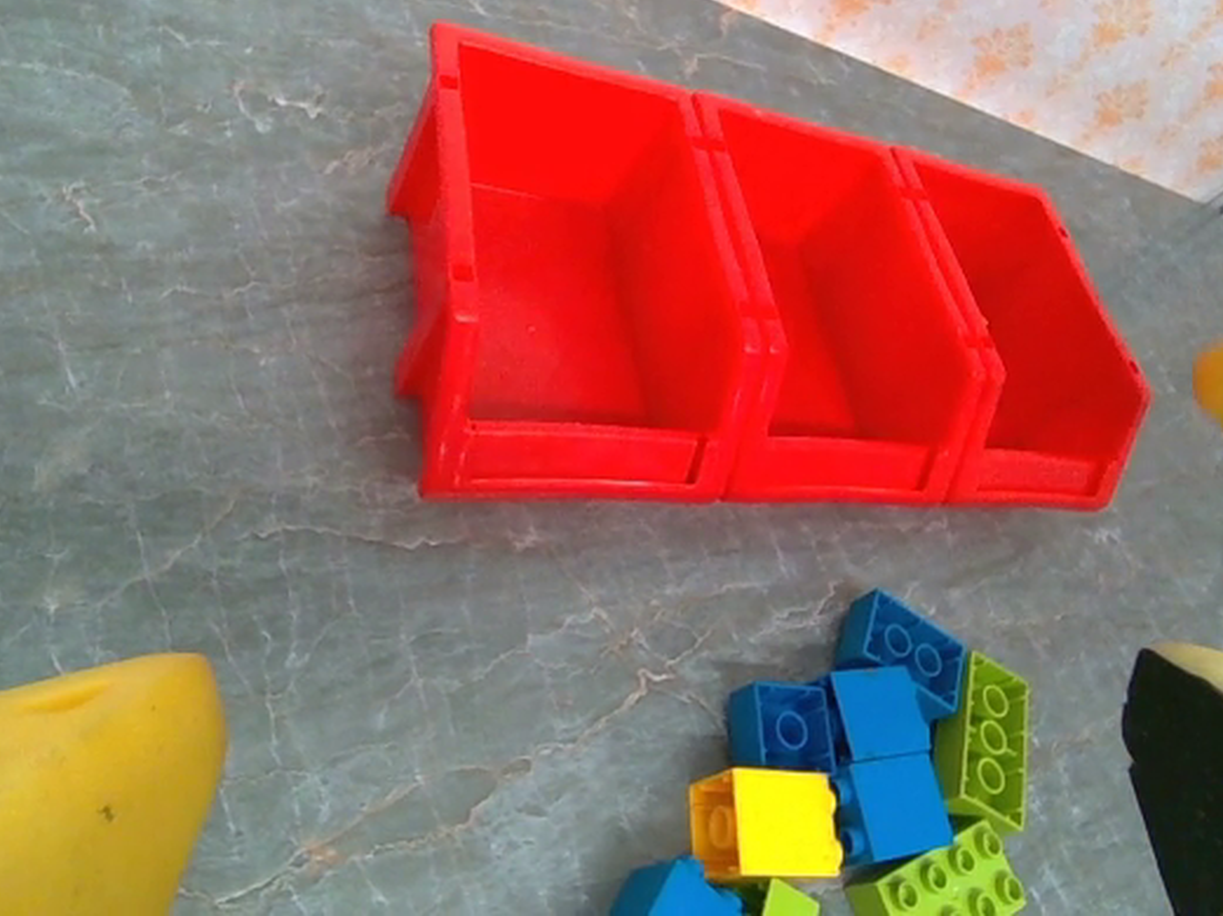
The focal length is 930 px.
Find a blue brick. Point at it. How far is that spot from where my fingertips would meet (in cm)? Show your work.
Where the fingertips would meet: at (666, 696), depth: about 9.4 cm
Blue brick: at (883, 632), depth: about 37.6 cm
Forward = object depth - fingertip depth = 37.6 - 9.4 = 28.2 cm
Right of the fingertips: about 9.2 cm
Down from the fingertips: about 7.9 cm
Distance = sqrt(forward^2 + right^2 + down^2) = sqrt(28.2^2 + 9.2^2 + 7.9^2) = 30.7 cm
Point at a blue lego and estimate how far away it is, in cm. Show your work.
Position in the image: (778, 722)
Edges: (729, 722), (832, 729)
Apparent size = sqrt((832 - 729)^2 + (729 - 722)^2) = 103 px
Real size: about 3.8 cm
Depth = focal length * real size / apparent size = 930 * 3.8 / 103 = 34.3 cm
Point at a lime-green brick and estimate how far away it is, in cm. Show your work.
Position in the image: (982, 741)
Edges: (981, 656), (981, 818)
Apparent size = 818 - 656 = 162 px
Real size: about 6.5 cm
Depth = focal length * real size / apparent size = 930 * 6.5 / 162 = 37.3 cm
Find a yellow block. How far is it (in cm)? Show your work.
Position in the image: (764, 823)
Edges: (692, 825), (832, 821)
Apparent size = sqrt((832 - 692)^2 + (825 - 821)^2) = 140 px
Real size: about 4.8 cm
Depth = focal length * real size / apparent size = 930 * 4.8 / 140 = 31.9 cm
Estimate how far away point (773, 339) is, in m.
0.353
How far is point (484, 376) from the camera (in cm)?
37.6
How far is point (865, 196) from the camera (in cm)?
47.5
